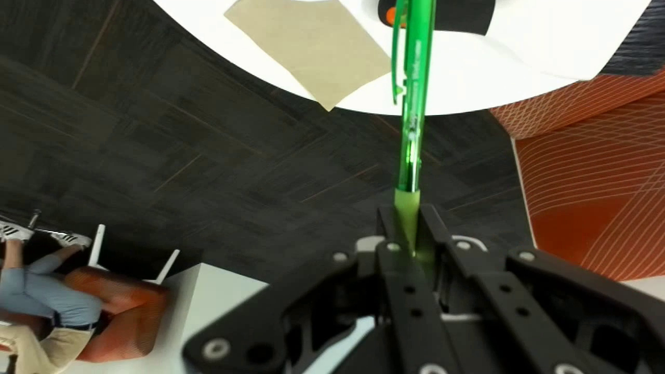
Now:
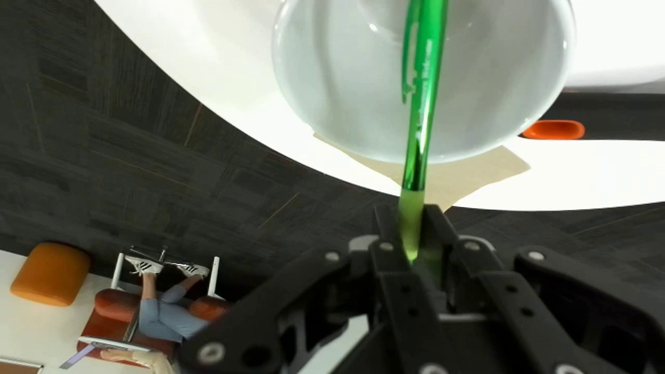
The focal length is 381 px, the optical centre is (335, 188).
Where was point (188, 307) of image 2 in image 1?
[63, 278]
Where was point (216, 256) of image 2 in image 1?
[101, 224]
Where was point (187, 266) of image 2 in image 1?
[64, 234]
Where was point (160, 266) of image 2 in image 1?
[29, 232]
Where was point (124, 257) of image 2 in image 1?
out of view
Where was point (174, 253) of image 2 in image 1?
[48, 219]
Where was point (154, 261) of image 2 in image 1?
[22, 226]
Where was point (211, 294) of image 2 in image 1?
[92, 264]
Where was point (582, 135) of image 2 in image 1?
hidden
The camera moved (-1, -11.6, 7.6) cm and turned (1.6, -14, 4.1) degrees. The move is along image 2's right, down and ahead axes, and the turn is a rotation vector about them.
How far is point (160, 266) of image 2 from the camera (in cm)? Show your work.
Match in image 1: (29, 232)
Lens distortion: small
Without the rotation = (29, 232) rotated by (-1.6, 14, -4.1) degrees = (162, 252)
Parallax in y = 252 − 266 = -14 px
Pixels from centre = 252 − 188 = 64 px
Depth = (focal length × move down − pixels from centre × move ahead) / parallax = (381 × (-11.6) − 64 × 7.6) / (-14) = (-4419.6 − 486.4) / (-14) = -4906 / (-14) = 350.4 cm
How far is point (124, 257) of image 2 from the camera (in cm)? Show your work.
Match in image 1: out of view, so can't triangulate
Depth ≈ 356.0 cm
